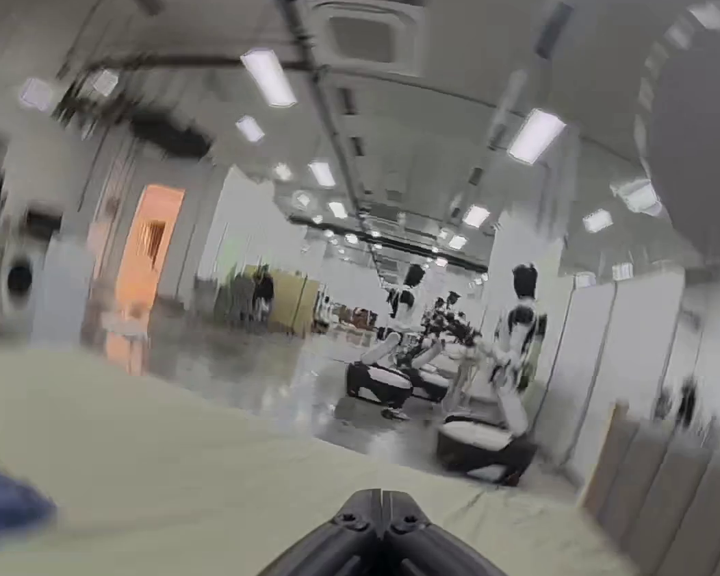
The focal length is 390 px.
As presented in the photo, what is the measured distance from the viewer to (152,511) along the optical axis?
501 mm

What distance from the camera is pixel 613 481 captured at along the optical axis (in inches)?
34.67

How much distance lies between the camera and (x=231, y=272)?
7042 mm

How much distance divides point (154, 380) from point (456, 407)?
435.7cm

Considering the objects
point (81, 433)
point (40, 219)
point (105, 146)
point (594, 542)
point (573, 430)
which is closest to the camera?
point (81, 433)

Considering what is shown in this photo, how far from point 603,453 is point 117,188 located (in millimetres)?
8406

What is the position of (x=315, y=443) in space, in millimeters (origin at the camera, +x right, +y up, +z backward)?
(-135, -458, -1089)

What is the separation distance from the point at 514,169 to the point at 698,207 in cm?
597.9

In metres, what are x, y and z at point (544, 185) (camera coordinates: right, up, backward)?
(3.171, 1.855, -6.177)

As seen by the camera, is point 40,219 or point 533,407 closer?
point 40,219

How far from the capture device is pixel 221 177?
7.007 meters

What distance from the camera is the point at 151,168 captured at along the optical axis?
22.795 feet

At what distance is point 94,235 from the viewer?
21.563 feet

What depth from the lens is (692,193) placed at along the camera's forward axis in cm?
99.0

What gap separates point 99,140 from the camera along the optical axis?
20.727 feet

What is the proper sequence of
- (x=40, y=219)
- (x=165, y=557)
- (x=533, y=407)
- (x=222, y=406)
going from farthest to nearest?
(x=533, y=407) → (x=40, y=219) → (x=222, y=406) → (x=165, y=557)

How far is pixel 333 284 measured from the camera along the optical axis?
7.316 metres

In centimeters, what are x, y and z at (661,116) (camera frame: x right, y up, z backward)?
(105.8, 65.1, -103.9)

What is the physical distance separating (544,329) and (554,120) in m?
2.560

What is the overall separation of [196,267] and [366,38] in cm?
519.2

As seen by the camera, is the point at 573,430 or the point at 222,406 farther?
the point at 573,430

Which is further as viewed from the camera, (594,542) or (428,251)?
(428,251)

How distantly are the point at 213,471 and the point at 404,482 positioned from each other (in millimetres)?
517
